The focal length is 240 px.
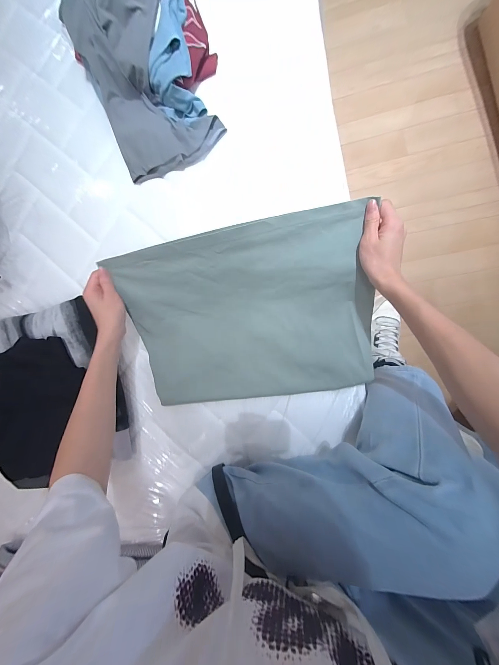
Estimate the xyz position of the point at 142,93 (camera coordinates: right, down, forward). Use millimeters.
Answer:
(-216, -483, 479)

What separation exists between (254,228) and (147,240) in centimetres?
27.7

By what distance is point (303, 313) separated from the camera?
1.463ft

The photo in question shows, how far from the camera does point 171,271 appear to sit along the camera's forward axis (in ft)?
1.403

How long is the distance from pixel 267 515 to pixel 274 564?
55 millimetres

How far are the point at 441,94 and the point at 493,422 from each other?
1189 millimetres

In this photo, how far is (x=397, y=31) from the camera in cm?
82.1

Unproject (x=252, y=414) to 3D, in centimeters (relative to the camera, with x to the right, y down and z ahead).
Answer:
(0.7, 17.0, 49.3)

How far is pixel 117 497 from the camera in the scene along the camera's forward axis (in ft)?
1.658

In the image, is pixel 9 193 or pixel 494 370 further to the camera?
pixel 9 193

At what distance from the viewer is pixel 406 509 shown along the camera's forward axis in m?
0.241

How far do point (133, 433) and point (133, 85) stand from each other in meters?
0.707

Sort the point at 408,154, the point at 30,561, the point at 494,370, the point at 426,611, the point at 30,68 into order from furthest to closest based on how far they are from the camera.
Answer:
the point at 408,154 > the point at 30,68 > the point at 426,611 > the point at 494,370 > the point at 30,561

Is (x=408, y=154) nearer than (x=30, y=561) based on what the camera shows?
No

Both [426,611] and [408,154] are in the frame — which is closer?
[426,611]

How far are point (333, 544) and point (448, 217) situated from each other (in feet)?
3.598

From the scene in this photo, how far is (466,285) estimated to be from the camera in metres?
0.855

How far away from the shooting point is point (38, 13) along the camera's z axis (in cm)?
52.7

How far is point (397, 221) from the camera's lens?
340mm

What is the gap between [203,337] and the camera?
1.500ft

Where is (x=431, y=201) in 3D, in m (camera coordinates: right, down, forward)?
(0.664, -0.479, 0.866)

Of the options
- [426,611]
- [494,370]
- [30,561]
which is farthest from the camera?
[426,611]

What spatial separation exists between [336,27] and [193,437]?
4.609 ft
